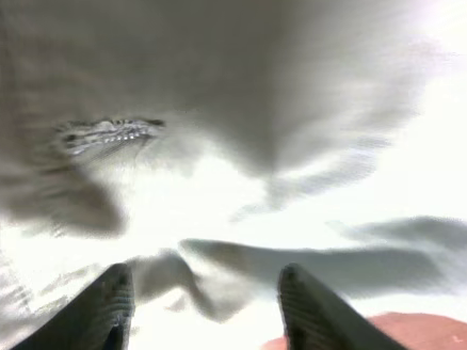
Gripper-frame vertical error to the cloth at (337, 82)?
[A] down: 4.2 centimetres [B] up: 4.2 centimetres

B

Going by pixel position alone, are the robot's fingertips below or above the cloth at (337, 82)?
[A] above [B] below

B

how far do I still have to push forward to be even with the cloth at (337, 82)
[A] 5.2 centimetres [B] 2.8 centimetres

A

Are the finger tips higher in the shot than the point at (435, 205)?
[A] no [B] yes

A

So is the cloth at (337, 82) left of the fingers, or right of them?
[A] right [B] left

A

